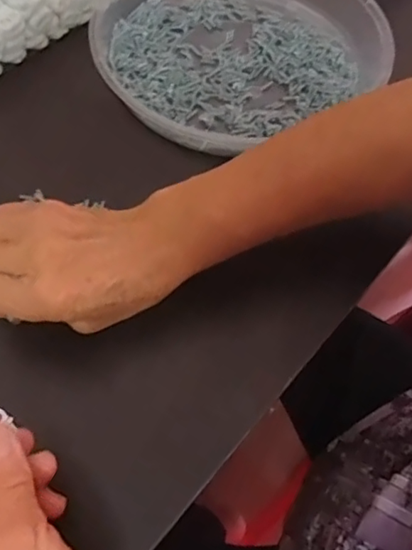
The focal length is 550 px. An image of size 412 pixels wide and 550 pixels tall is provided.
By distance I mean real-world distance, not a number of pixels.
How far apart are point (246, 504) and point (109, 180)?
24.07 inches

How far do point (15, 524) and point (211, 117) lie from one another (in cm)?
30.9

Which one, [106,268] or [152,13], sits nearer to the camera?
[106,268]

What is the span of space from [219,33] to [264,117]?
108 millimetres

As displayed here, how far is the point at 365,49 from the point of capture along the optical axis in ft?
1.509

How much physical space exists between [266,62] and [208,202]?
0.213 m

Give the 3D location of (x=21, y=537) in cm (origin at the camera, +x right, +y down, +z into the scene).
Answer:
(-7.0, 9.8, 21.6)

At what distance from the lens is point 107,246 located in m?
0.295

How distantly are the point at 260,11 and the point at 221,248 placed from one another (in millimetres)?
294

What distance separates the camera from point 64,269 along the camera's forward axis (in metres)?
0.284

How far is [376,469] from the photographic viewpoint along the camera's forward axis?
386 millimetres

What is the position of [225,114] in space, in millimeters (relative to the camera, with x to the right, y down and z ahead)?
(15, -126, 426)

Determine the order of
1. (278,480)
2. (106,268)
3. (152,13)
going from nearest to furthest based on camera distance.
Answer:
(106,268), (152,13), (278,480)

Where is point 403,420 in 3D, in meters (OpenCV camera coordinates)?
(0.141, 0.102, 0.420)

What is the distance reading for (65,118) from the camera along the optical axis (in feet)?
1.412

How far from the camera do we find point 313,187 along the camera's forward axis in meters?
0.307

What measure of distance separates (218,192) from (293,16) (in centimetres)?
27.7

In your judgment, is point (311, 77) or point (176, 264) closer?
point (176, 264)

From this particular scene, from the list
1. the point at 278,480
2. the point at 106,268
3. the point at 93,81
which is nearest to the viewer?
the point at 106,268

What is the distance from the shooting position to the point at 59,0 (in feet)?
1.404

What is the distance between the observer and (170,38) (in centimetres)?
46.5

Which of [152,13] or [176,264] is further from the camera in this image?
[152,13]

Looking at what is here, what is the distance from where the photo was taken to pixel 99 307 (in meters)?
0.294
